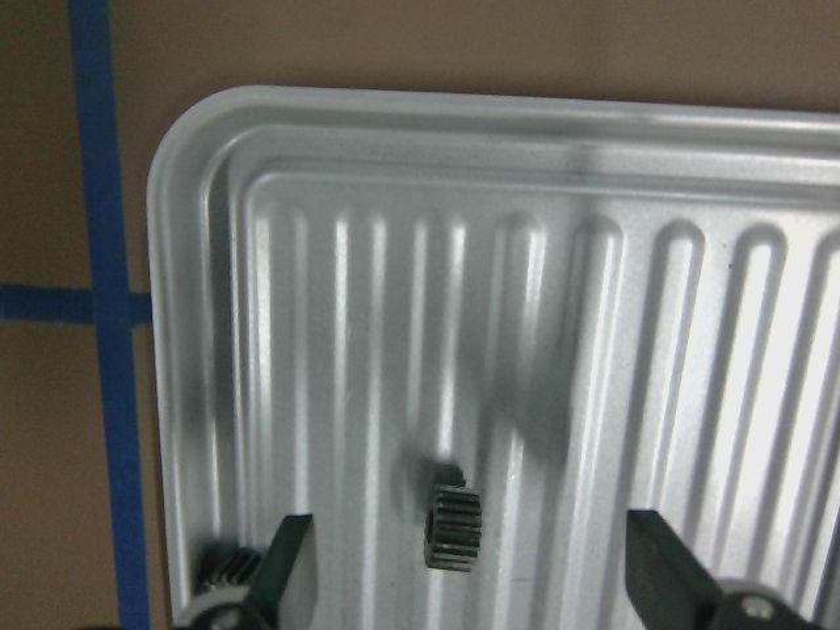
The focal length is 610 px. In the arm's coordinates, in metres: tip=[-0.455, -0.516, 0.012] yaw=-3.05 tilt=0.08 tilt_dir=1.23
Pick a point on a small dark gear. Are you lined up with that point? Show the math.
Small dark gear: pixel (453, 521)
Spot straight below the gripper: (467, 534)
Gap right in the picture: about -0.004 m
Gap up in the picture: about 0.005 m
Picture right, in the arm's axes = (cos(yaw), sin(yaw)) = (cos(-3.05), sin(-3.05)) = (-0.996, -0.091)
Picture up, in the arm's axes = (-sin(yaw), cos(yaw)) = (0.091, -0.996)
Move = gap right * picture right + gap up * picture up = -0.004 * (-0.996, -0.091) + 0.005 * (0.091, -0.996) = (0.004, -0.005) m
Target = tip + move = (-0.455, -0.516) + (0.004, -0.005) = (-0.451, -0.521) m
Distance to move = sqrt(0.004^2 + (-0.005)^2) = 0.006 m
Lined up (within 0.02 m)? 0.006 < 0.02, so yes
